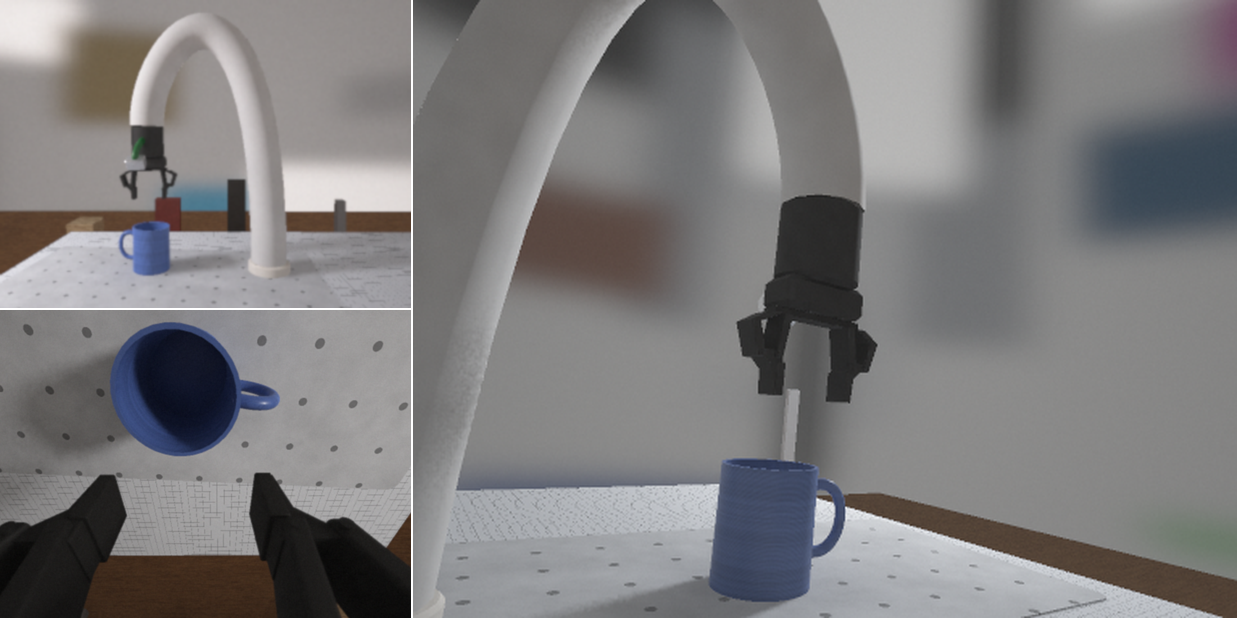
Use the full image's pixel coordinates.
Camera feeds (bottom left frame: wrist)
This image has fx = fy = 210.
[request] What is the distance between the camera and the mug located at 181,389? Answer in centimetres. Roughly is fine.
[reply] 21 cm
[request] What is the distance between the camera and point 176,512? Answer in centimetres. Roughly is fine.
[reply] 32 cm
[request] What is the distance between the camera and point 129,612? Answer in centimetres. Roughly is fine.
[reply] 229 cm
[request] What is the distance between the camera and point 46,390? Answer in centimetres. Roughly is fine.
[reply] 22 cm
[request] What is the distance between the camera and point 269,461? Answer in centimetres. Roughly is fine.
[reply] 26 cm
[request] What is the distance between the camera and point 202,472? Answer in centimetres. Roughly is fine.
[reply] 28 cm
